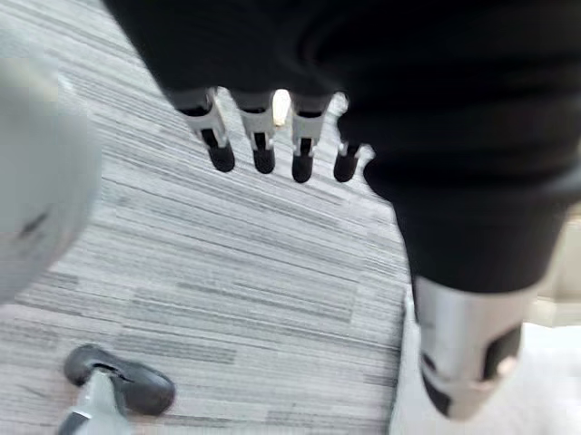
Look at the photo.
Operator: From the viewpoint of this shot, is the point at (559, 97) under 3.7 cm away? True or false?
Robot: False
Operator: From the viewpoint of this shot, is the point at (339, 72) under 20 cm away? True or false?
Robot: True
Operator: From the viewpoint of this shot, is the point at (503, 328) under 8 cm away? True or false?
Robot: False
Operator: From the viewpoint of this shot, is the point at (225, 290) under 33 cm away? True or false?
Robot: False
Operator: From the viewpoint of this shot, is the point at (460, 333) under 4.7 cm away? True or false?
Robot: False
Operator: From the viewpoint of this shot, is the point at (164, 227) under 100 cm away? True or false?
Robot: True
